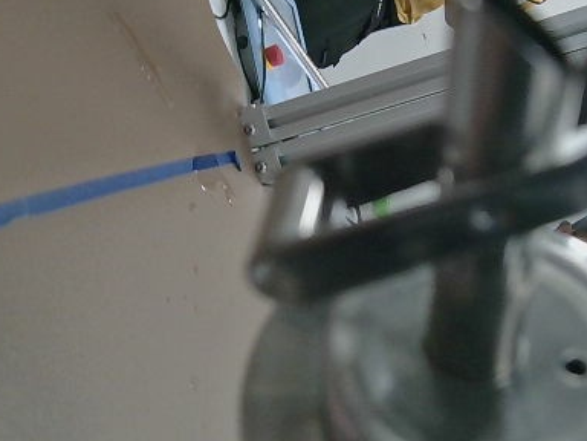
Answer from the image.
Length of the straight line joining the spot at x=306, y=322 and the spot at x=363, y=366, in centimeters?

2.0 cm

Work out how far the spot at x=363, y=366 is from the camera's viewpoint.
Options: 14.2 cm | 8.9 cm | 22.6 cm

14.2 cm

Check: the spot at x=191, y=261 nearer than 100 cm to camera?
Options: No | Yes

Yes

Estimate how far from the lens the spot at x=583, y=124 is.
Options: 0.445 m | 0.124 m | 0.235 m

0.124 m

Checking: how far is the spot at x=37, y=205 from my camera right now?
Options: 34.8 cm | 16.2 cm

34.8 cm

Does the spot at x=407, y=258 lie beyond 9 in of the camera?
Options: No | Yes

No

